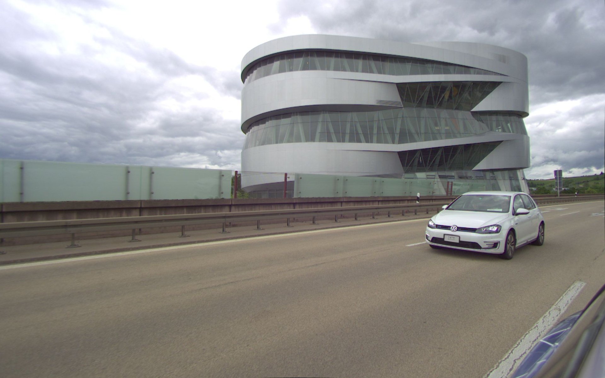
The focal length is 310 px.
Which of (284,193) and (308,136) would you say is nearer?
(284,193)

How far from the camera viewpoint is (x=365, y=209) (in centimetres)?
1422

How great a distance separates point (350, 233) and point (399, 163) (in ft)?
198

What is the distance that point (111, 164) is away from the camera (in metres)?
8.88

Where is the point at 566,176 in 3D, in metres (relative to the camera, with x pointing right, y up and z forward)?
(34.31, 1.11, 40.09)

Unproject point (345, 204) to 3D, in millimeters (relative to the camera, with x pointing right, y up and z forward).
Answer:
(2290, -918, 15308)

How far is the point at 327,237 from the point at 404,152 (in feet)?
202

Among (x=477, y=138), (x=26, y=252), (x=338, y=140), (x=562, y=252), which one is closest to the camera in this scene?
(x=26, y=252)

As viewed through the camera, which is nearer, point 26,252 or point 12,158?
point 26,252

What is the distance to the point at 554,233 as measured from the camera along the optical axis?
10.4 meters

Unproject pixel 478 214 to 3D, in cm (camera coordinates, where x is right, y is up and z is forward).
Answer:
(407, -63, 707)

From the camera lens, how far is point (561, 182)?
4045 centimetres

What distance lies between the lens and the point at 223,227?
11.0 meters

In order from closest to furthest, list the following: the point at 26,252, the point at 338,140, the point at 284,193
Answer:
the point at 26,252
the point at 284,193
the point at 338,140

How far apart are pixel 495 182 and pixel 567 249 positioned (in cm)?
8116

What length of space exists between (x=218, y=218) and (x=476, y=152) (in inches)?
3116

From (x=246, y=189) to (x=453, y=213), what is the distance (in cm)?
723

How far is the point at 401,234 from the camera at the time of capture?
1023 cm

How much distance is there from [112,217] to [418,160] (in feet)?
224

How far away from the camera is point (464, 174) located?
74.1m

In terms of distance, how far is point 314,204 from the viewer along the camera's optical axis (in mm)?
13975

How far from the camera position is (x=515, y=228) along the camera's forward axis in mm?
6993

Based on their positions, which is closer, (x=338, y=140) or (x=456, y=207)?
(x=456, y=207)
